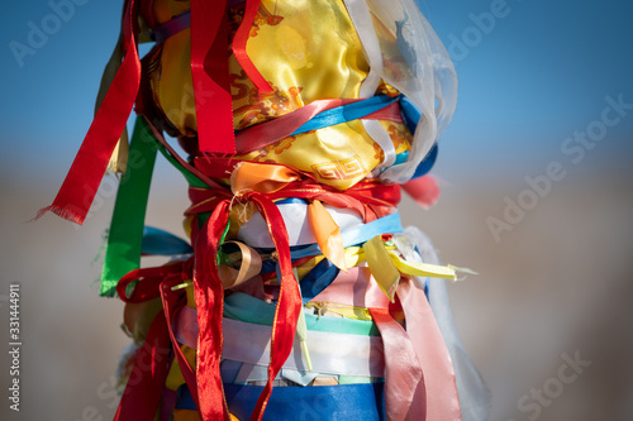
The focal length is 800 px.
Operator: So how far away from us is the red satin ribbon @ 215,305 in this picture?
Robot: 63.8 cm
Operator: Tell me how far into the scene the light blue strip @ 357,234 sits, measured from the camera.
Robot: 67.5 cm
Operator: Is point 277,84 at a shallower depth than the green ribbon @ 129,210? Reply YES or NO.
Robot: YES
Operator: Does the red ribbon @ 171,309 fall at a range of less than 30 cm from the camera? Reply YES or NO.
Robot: NO
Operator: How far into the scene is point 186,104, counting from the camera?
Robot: 66.6 cm
